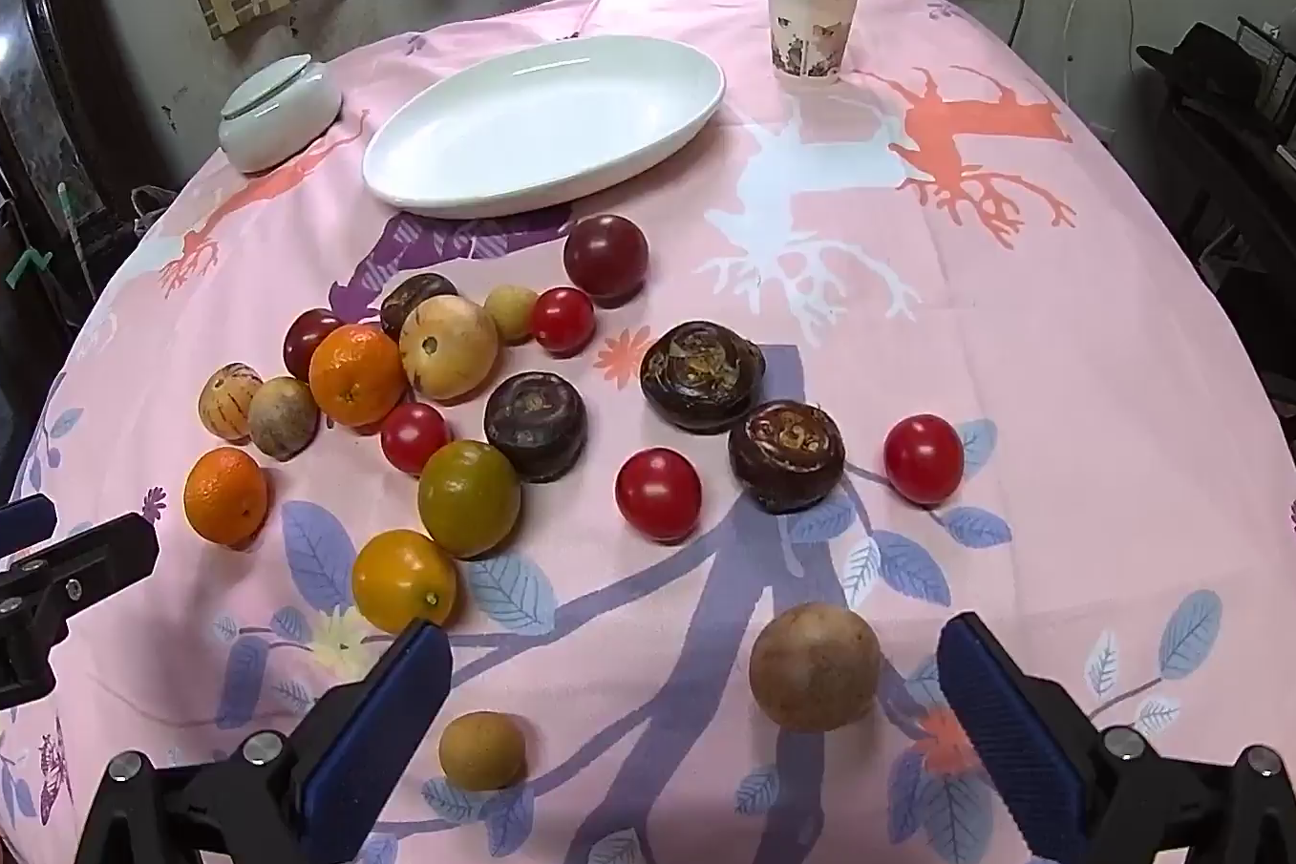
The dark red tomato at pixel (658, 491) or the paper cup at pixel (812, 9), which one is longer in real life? The paper cup
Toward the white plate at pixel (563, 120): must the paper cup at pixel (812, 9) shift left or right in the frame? Left
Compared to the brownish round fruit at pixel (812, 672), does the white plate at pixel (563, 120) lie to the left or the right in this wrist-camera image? Left
